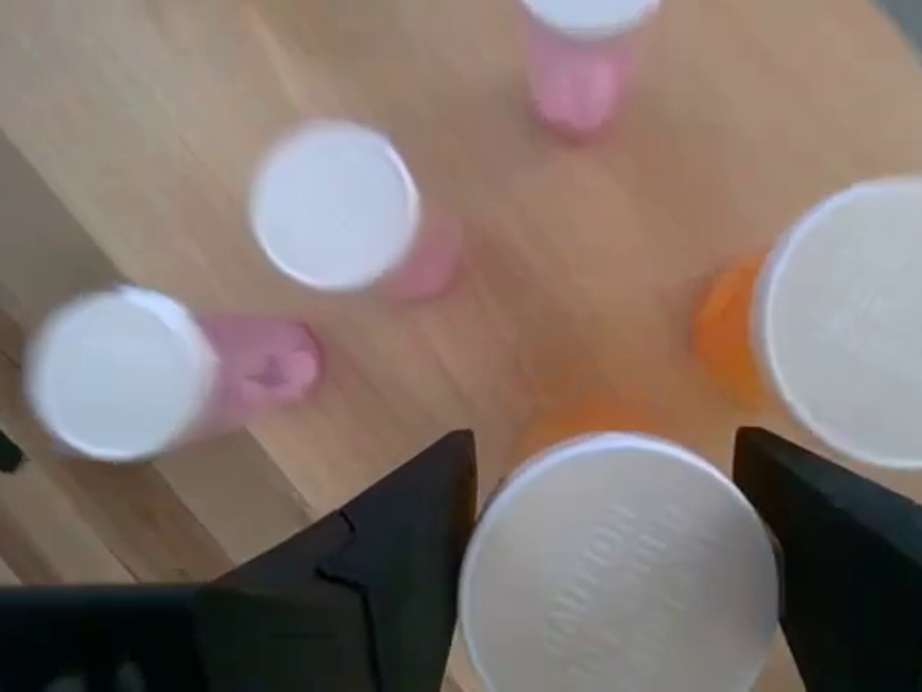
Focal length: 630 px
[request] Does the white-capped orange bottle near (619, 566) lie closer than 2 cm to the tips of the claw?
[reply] No.
